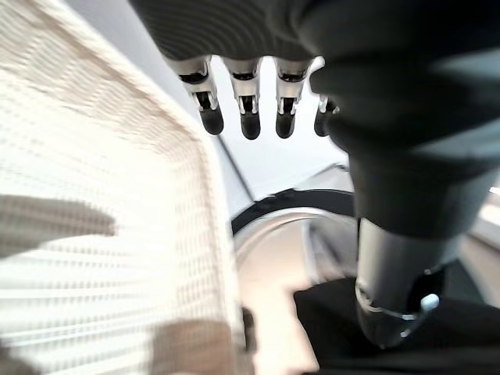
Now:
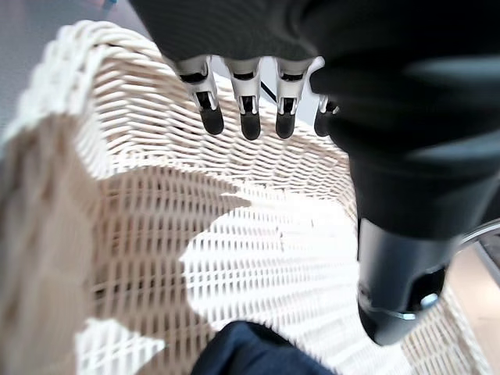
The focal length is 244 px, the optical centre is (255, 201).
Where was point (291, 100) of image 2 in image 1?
on the gripper
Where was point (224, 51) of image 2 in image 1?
on the gripper
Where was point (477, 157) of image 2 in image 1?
on the gripper
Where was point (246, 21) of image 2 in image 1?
on the gripper
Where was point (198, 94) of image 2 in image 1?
on the gripper
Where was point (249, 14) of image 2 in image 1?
on the gripper
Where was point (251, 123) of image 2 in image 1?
on the gripper
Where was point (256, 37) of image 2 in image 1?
on the gripper
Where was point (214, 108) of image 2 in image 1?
on the gripper
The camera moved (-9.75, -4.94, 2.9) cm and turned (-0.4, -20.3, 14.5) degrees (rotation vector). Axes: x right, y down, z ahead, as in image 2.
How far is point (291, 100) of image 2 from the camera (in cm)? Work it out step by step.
Match in image 1: it moves with the camera, so can't triangulate
Depth ≈ 13.4 cm
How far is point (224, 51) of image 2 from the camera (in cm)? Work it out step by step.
Match in image 1: it moves with the camera, so can't triangulate
Depth ≈ 7.8 cm
